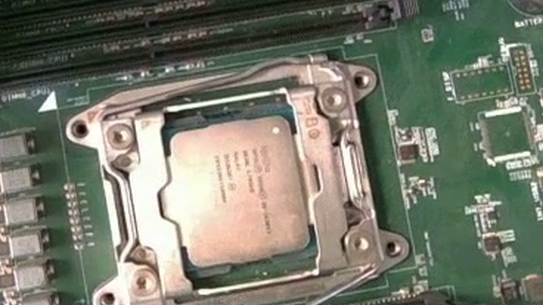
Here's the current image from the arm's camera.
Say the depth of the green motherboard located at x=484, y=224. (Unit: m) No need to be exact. 0.19
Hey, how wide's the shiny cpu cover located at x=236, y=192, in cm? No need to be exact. 4
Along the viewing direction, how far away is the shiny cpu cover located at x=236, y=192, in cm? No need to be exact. 18
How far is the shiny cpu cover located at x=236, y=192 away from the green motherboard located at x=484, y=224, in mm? 84
